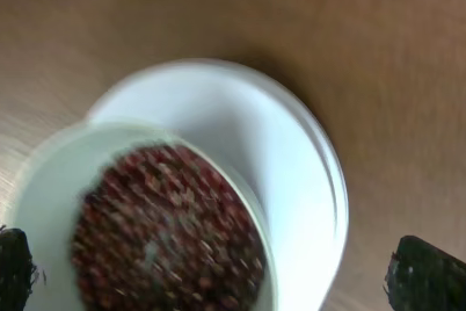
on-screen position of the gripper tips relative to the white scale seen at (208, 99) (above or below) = below
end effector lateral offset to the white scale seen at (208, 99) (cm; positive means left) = +0.4
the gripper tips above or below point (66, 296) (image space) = above
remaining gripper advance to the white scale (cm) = 9.0
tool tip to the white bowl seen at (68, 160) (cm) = 10.1
